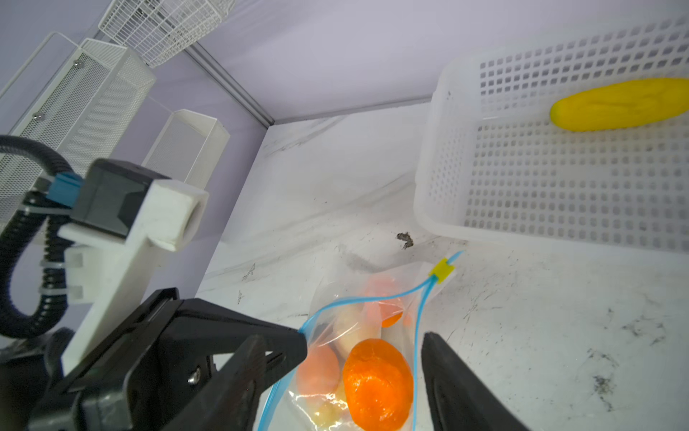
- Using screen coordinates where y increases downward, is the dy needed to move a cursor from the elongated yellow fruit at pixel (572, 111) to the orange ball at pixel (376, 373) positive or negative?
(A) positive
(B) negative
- A
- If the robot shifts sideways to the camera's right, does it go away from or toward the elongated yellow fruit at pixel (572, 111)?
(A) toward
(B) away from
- A
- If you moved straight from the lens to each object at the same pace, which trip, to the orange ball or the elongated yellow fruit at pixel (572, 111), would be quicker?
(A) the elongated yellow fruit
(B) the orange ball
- B
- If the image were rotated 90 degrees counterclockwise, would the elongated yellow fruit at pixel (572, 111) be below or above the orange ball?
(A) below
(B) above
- B
